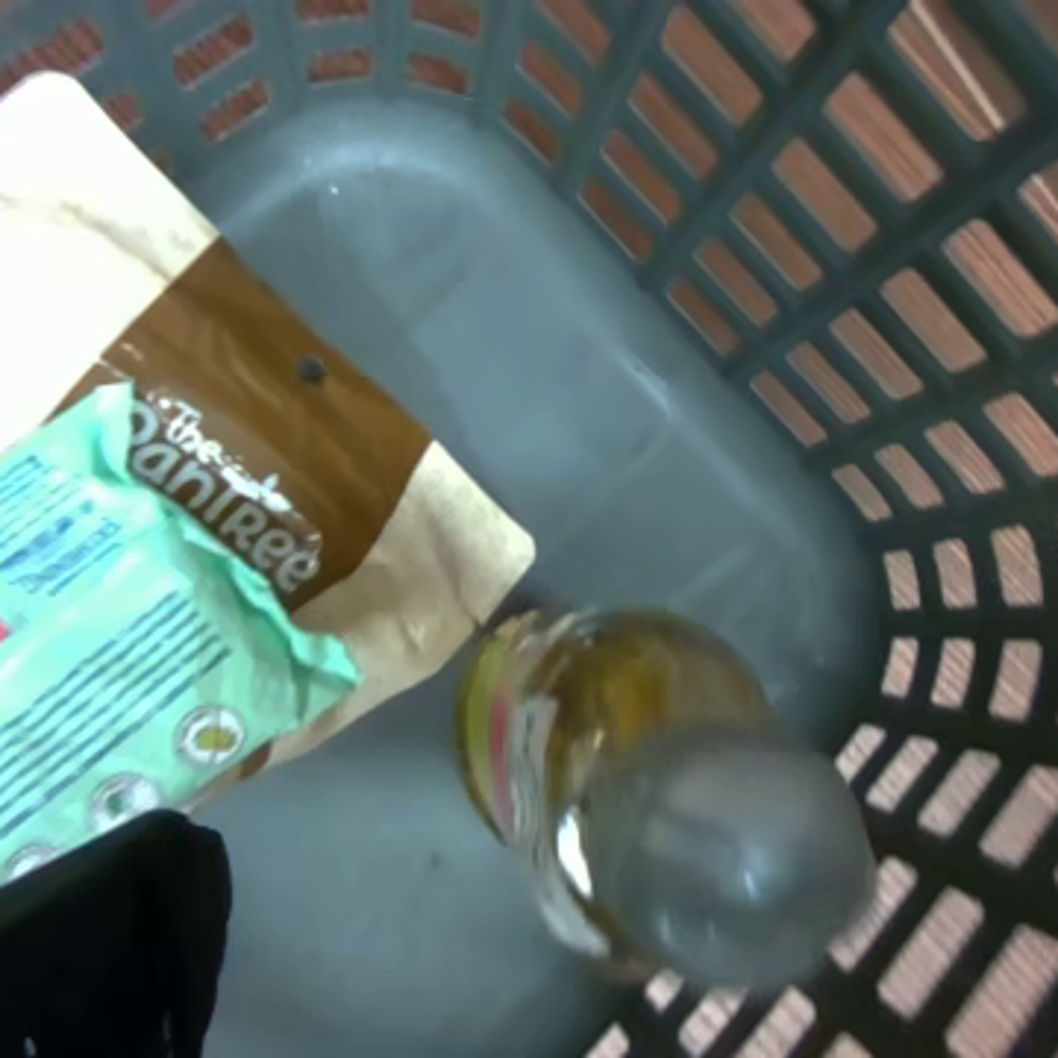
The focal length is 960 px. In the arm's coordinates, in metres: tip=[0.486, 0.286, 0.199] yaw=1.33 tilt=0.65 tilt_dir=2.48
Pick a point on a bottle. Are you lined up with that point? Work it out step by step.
Bottle: at (677, 821)
Spot straight below the gripper: (625, 843)
Error right in the image ≈ 0.004 m
Error up in the image ≈ 0.003 m
Image right, in the arm's axes = (cos(yaw), sin(yaw)) = (cos(1.33), sin(1.33)) = (0.238, 0.971)
Image up, in the arm's axes = (-sin(yaw), cos(yaw)) = (-0.971, 0.238)
Move = error right × image right + error up × image up = 0.004 × (0.238, 0.971) + 0.003 × (-0.971, 0.238) = (-0.002, 0.005) m
New position = tip + move = (0.486, 0.286) + (-0.002, 0.005) = (0.484, 0.291) m
Length of the move = √((-0.002)² + 0.005²) = 0.005 m
Lined up (within 0.02 m)? 0.005 < 0.02, so yes
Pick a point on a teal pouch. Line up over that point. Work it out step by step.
Teal pouch: at (57, 659)
Spot straight below the gripper: (625, 843)
Error right in the image ≈ -0.086 m
Error up in the image ≈ 0.019 m
Image right, in the arm's axes = (cos(yaw), sin(yaw)) = (cos(1.33), sin(1.33)) = (0.238, 0.971)
Image up, in the arm's axes = (-sin(yaw), cos(yaw)) = (-0.971, 0.238)
Move = error right × image right + error up × image up = -0.086 × (0.238, 0.971) + 0.019 × (-0.971, 0.238) = (-0.039, -0.079) m
New position = tip + move = (0.486, 0.286) + (-0.039, -0.079) = (0.447, 0.207) m
Length of the move = √((-0.039)² + (-0.079)²) = 0.088 m
Already lined up (within 0.02 m)? 0.088 ≥ 0.02, so no
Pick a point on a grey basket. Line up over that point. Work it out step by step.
Grey basket: at (1041, 310)
Spot straight below the gripper: (625, 843)
Error right in the image ≈ 0.089 m
Error up in the image ≈ 0.087 m
Image right, in the arm's axes = (cos(yaw), sin(yaw)) = (cos(1.33), sin(1.33)) = (0.238, 0.971)
Image up, in the arm's axes = (-sin(yaw), cos(yaw)) = (-0.971, 0.238)
Move = error right × image right + error up × image up = 0.089 × (0.238, 0.971) + 0.087 × (-0.971, 0.238) = (-0.063, 0.107) m
New position = tip + move = (0.486, 0.286) + (-0.063, 0.107) = (0.423, 0.393) m
Length of the move = √((-0.063)² + 0.107²) = 0.124 m
Already lined up (within 0.02 m)? 0.124 ≥ 0.02, so no
